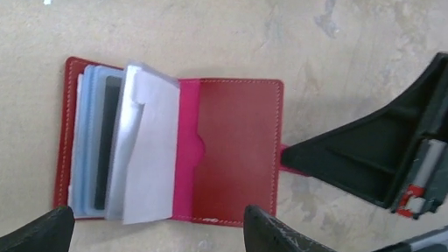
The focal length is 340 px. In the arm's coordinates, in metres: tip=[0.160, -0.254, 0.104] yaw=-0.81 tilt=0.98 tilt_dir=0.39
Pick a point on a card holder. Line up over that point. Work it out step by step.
Card holder: at (233, 154)
Spot straight below the gripper: (110, 202)
Error right in the picture ~ 0.086 m
Error up in the picture ~ 0.031 m
Picture right, in the arm's axes = (cos(yaw), sin(yaw)) = (cos(-0.81), sin(-0.81)) = (0.689, -0.724)
Picture up, in the arm's axes = (-sin(yaw), cos(yaw)) = (0.724, 0.689)
Move = error right * picture right + error up * picture up = 0.086 * (0.689, -0.724) + 0.031 * (0.724, 0.689) = (0.082, -0.041) m
New position = tip + move = (0.160, -0.254) + (0.082, -0.041) = (0.242, -0.295) m
Distance to move = sqrt(0.082**2 + (-0.041)**2) = 0.092 m
Lined up already (within 0.02 m)? 0.092 >= 0.02, so no
